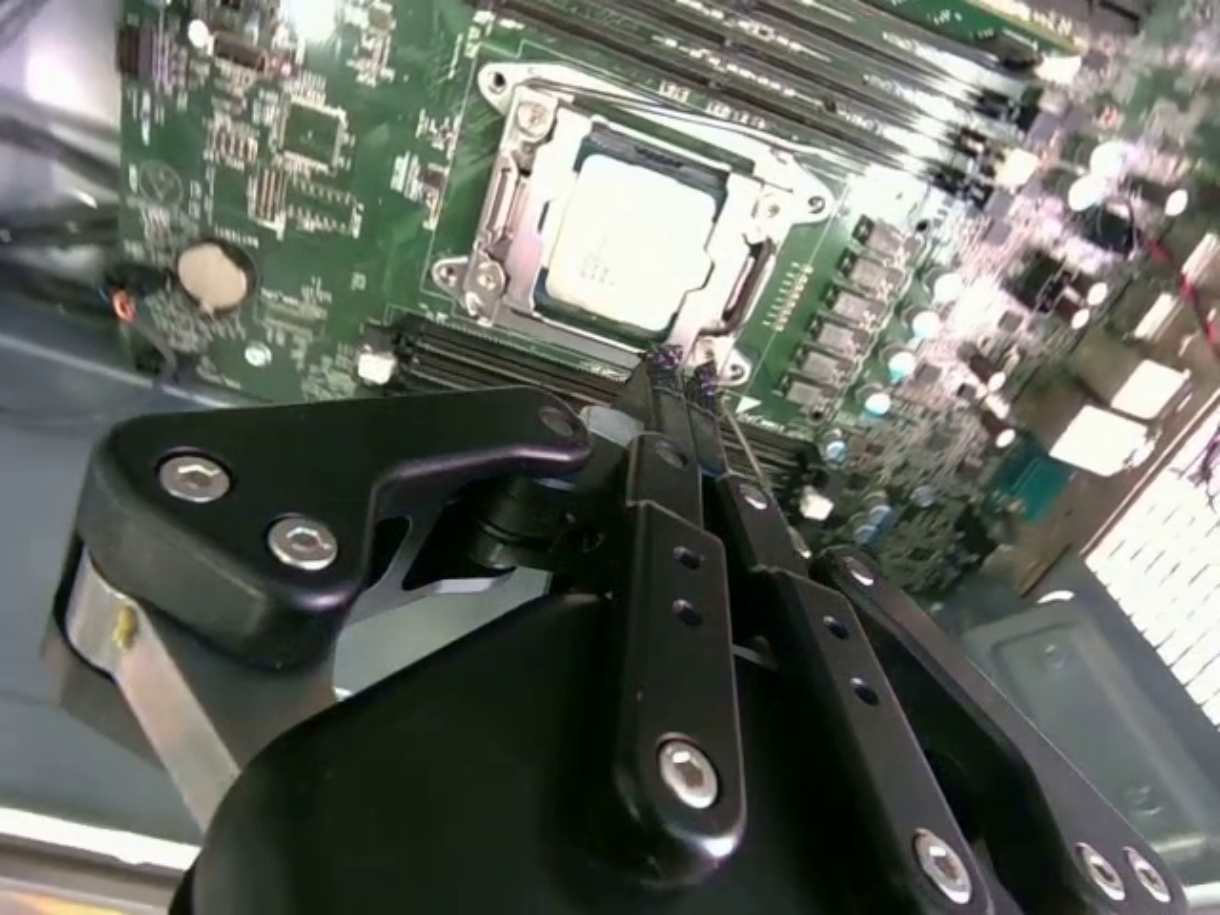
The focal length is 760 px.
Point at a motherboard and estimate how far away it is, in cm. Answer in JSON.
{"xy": [921, 223], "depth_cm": 21.6}
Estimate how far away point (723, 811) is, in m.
0.06
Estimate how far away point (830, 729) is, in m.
0.08
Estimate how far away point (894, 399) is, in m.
0.24
